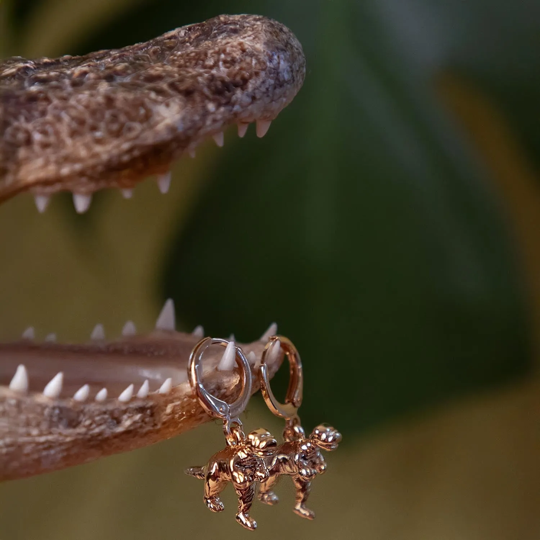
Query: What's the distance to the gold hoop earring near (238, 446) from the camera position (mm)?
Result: 139
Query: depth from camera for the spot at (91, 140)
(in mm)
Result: 131
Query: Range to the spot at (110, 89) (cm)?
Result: 13.2
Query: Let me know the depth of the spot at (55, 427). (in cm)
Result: 13.4
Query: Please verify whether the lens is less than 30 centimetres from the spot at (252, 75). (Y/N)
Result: Y
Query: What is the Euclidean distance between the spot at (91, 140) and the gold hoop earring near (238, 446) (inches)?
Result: 2.1
